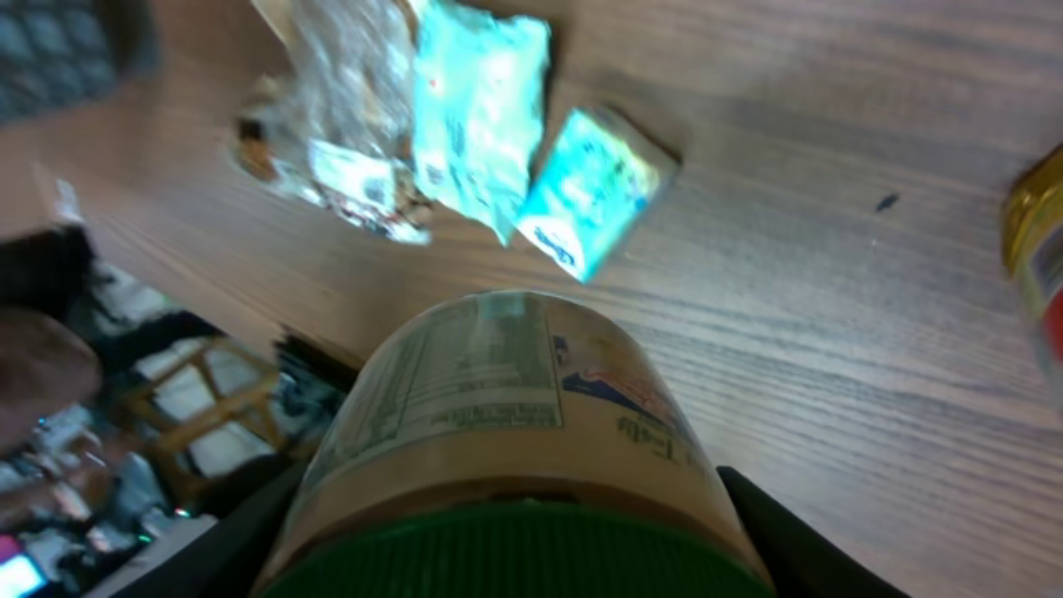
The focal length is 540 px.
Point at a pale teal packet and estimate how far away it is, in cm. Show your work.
Location: (607, 175)
Opposite edges: (539, 246), (635, 129)
Size in pixels = sqrt((635 - 539)^2 + (246 - 129)^2) = 151 px
Physical size ≈ 7.4 cm
Distance = focal length * physical size / size in pixels = 540 * 7.4 / 151 = 26.5 cm
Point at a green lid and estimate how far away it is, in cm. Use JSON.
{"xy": [515, 548], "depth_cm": 5.4}
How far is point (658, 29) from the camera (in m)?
0.229
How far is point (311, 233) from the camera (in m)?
0.438
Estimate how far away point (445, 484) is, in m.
0.062
